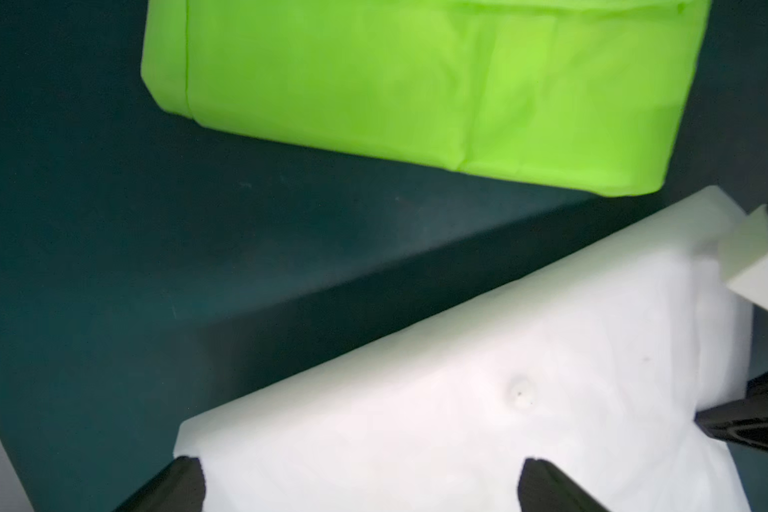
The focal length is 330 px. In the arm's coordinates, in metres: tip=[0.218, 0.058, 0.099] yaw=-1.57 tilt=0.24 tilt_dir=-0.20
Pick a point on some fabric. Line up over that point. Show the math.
Fabric: at (518, 90)
Where the gripper would land: (357, 377)
Error right in the image ≈ 0.068 m
Error up in the image ≈ 0.115 m
Image right, in the arm's axes = (cos(yaw), sin(yaw)) = (cos(-1.57), sin(-1.57)) = (0.001, -1.000)
Image up, in the arm's axes = (-sin(yaw), cos(yaw)) = (1.000, 0.001)
Move = error right × image right + error up × image up = 0.068 × (0.001, -1.000) + 0.115 × (1.000, 0.001) = (0.115, -0.068) m
New position = tip + move = (0.218, 0.058) + (0.115, -0.068) = (0.333, -0.010) m
Length of the move = √(0.115² + (-0.068)²) = 0.134 m
Lined up before moving (within 0.02 m)? 0.134 ≥ 0.02, so no
